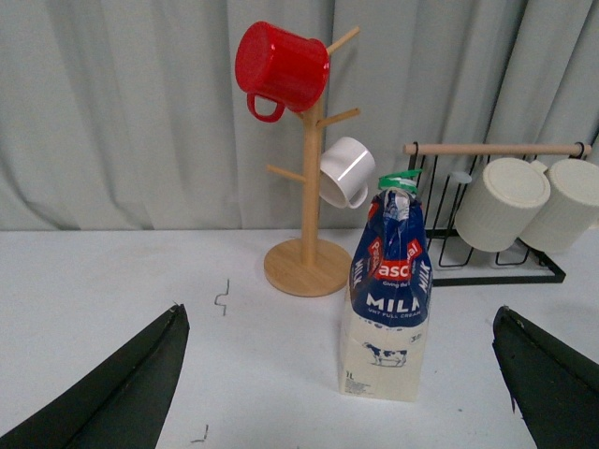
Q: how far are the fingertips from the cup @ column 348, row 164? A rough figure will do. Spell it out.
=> thirty-nine centimetres
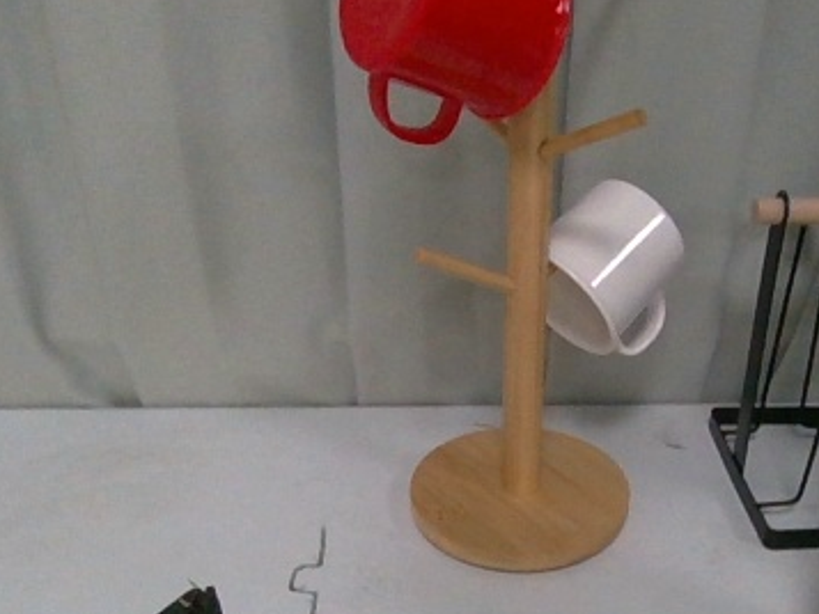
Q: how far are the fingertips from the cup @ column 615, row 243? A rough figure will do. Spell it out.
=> thirty-nine centimetres
